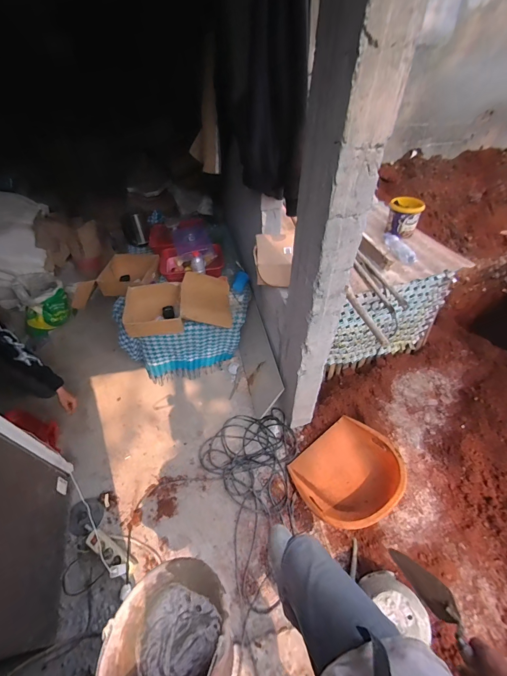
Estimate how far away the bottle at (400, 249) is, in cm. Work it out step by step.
Endpoints: (384, 233), (413, 264)
Actual size: about 20.7 cm
Apparent size = sqrt((413 - 384)^2 + (264 - 233)^2) = 42 px
Focal length: about 310 px
Distance = focal length * actual size / apparent size = 310 * 20.7 / 42 = 152.8 cm
